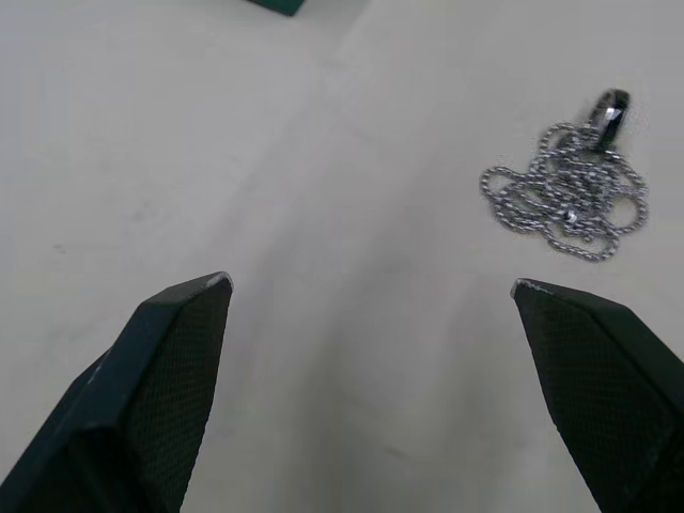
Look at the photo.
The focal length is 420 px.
Prompt: Looking at this photo, what's the depth of the surface at 423,290? Report lengths in mm. A rough figure will do.
Response: 126 millimeters

Prompt: Please report the distance between the lens and the surface at 331,495. Report lengths in mm. A rough figure will do.
Response: 102 millimeters

Prompt: Report the depth value at the surface at 308,310. Report lengths in mm. A rough figure will do.
Response: 124 millimeters

